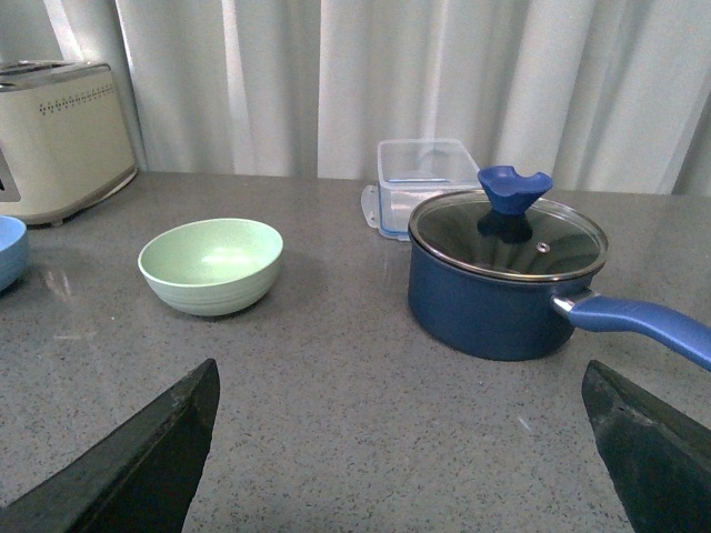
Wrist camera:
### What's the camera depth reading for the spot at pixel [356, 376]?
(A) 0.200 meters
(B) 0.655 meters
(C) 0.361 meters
C

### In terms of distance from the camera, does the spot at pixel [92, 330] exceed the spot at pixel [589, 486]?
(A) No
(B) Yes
B

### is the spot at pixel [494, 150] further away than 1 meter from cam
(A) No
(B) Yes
A

